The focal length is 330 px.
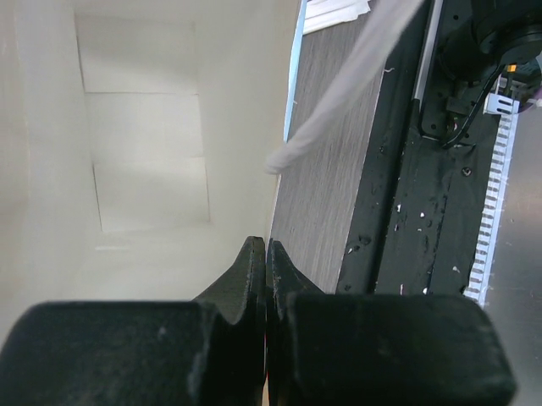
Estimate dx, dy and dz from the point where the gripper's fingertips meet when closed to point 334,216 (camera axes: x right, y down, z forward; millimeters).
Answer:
(75, -4, 227)

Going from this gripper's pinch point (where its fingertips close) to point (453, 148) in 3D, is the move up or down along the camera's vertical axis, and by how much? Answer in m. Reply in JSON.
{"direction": "up", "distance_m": 0.084}

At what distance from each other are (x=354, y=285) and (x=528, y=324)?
0.666 ft

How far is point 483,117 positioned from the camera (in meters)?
0.39

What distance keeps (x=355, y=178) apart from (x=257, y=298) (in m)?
0.32

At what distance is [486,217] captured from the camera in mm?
383

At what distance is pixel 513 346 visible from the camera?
14.62 inches

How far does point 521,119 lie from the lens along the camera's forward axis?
1.303 feet

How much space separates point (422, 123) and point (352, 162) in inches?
3.68

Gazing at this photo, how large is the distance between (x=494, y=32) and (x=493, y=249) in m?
0.23

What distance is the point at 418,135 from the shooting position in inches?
15.27

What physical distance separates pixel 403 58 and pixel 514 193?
0.21m

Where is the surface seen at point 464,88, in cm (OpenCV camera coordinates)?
(22.5, -13.6, 38.4)

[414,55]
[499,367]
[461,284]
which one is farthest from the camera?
[414,55]

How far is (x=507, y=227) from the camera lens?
384 millimetres

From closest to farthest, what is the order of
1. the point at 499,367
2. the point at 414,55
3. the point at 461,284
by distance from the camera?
the point at 499,367 < the point at 461,284 < the point at 414,55

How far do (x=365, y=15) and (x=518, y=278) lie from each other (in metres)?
0.36

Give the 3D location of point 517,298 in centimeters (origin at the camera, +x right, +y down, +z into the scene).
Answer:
(28.1, 10.7, 37.6)

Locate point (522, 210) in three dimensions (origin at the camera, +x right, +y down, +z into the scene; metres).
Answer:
(0.296, 0.006, 0.387)

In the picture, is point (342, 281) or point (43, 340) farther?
point (342, 281)

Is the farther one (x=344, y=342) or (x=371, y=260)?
(x=371, y=260)

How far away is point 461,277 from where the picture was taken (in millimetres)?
373

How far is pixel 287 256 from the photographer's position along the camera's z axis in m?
0.12

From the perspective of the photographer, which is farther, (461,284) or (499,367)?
(461,284)

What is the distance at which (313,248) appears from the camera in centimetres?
37.2

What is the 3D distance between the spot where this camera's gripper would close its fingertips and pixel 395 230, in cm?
27.0

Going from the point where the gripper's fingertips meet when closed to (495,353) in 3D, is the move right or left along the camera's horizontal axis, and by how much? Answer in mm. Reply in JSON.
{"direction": "right", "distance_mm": 25}
